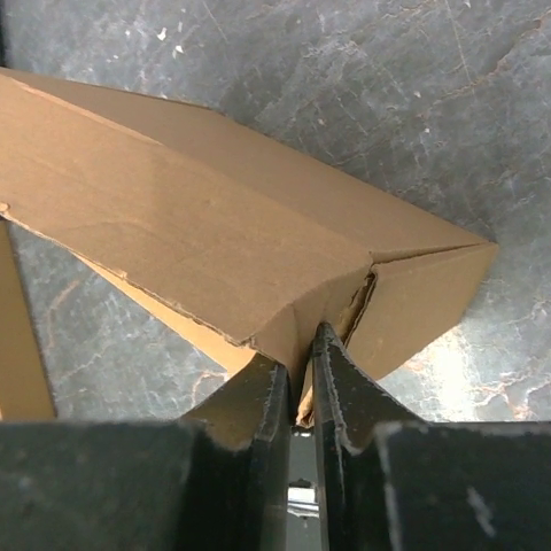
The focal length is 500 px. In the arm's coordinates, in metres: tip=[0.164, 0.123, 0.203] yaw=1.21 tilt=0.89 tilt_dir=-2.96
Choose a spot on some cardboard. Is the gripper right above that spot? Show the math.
Cardboard: pixel (250, 243)
Where the gripper would land: (472, 263)
Gap right in the image ≈ -0.014 m
Gap up in the image ≈ 0.026 m
Image right, in the arm's axes = (cos(yaw), sin(yaw)) = (cos(1.21), sin(1.21)) = (0.353, 0.936)
Image up, in the arm's axes = (-sin(yaw), cos(yaw)) = (-0.936, 0.353)
Move = gap right * image right + gap up * image up = -0.014 * (0.353, 0.936) + 0.026 * (-0.936, 0.353) = (-0.029, -0.004) m
New position = tip + move = (0.164, 0.123) + (-0.029, -0.004) = (0.135, 0.119) m
Distance to move = sqrt((-0.029)^2 + (-0.004)^2) = 0.029 m
Lined up (within 0.02 m)? 0.029 >= 0.02, so no
